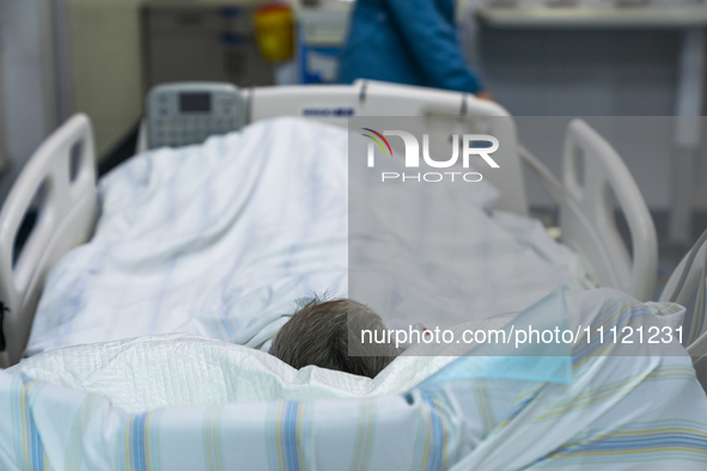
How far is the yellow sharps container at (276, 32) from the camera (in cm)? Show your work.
Edge pixels: (273, 3), (273, 61)
True size ≈ 27.9 cm
Size in the image = 61 − 3 = 58 px
Focal length ≈ 660 px
Depth = focal length × true size / size in the image = 660 × 27.9 / 58 = 317.5 cm
